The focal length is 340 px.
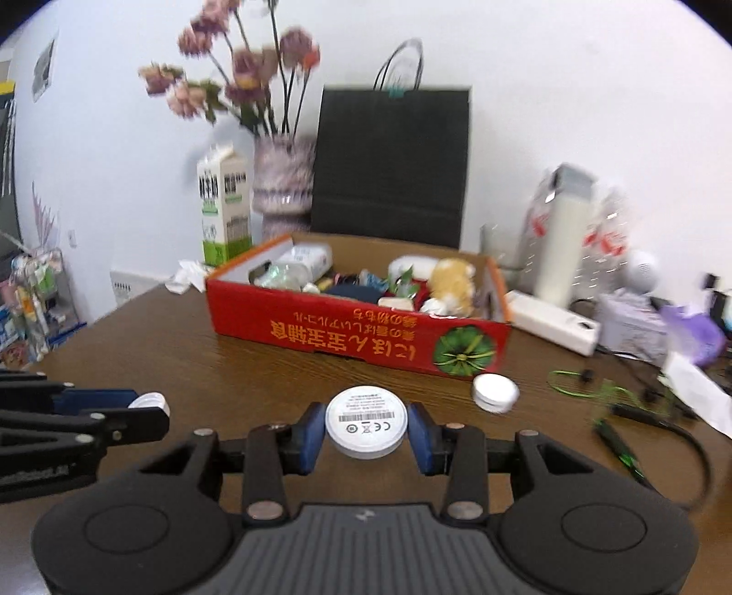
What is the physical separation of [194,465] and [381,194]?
0.505 metres

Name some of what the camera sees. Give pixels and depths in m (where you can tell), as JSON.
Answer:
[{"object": "red cardboard box", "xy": [357, 336], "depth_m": 0.329}, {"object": "green cable", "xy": [629, 461]}, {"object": "white round disc", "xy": [366, 428], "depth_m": 0.128}]

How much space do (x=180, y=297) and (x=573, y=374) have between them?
555mm

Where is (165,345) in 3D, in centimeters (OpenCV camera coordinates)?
(-24.0, 1.8, 35.5)

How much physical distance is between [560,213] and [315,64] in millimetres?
392

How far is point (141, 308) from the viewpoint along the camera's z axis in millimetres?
436

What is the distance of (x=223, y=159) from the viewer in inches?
19.40

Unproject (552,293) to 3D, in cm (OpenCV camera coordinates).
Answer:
(27.1, -5.4, 44.6)

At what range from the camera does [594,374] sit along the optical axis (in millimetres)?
323

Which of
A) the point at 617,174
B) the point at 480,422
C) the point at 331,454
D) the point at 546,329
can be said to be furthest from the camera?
the point at 617,174

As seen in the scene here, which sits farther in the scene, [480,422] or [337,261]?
[337,261]

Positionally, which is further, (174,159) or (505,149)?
(174,159)

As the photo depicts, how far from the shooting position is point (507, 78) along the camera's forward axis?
432 millimetres

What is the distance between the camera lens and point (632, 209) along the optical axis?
1.484ft

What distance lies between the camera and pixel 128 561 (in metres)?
0.034

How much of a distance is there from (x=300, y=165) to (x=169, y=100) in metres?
0.278

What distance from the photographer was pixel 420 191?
0.481 m

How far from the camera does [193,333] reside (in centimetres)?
38.2
